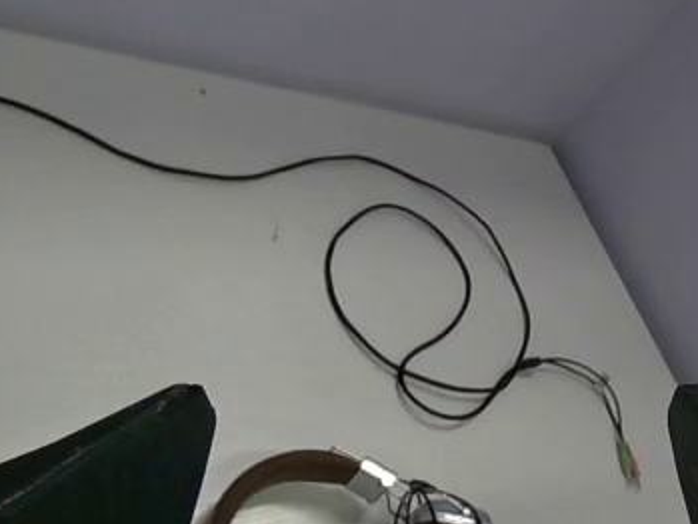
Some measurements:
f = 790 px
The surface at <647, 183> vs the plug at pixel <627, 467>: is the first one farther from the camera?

Yes.

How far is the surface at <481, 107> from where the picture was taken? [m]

~0.924 m.

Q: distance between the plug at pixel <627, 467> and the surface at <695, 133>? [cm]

~39.2 cm.

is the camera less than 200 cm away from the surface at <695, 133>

Yes.

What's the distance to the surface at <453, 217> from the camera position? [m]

~0.811 m.

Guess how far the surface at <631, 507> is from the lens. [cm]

~67.5 cm.

